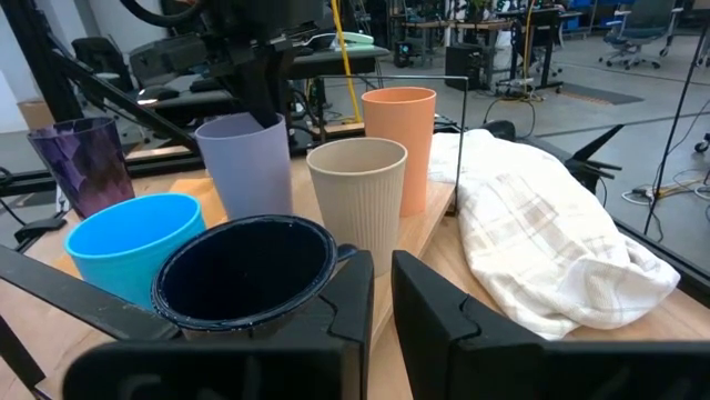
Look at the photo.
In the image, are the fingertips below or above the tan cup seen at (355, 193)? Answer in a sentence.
In the image, the fingertips are below the tan cup seen at (355, 193).
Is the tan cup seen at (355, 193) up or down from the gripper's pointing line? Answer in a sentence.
Go down.
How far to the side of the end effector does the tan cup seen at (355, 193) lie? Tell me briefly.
Best guess: 0.3 in to the left.
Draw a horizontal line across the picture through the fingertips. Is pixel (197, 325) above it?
No.
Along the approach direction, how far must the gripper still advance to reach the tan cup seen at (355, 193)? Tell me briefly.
About 6.2 in, forward only.
